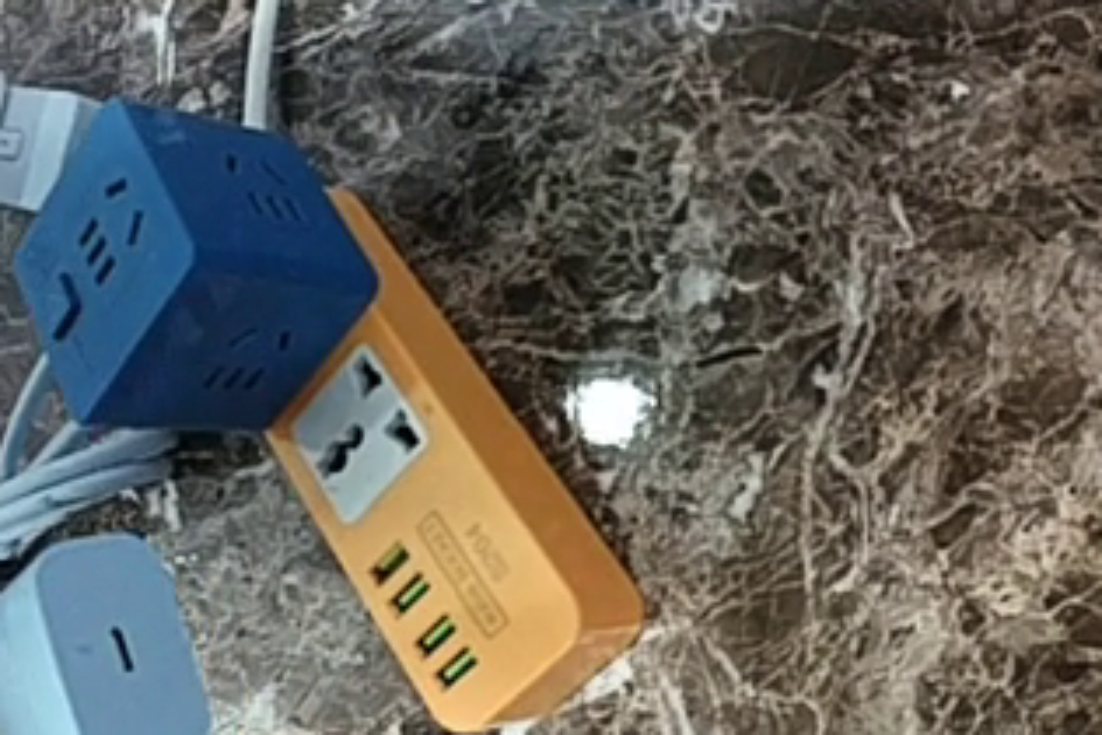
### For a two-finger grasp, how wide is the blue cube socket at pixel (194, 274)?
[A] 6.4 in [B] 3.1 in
B

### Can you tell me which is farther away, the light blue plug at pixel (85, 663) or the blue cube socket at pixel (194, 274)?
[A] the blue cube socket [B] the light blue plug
A

